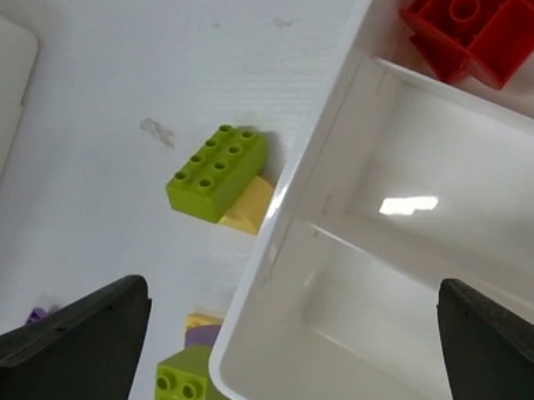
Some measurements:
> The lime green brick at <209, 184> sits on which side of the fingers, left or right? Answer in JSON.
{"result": "left"}
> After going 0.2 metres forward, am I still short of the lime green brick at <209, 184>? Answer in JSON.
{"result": false}
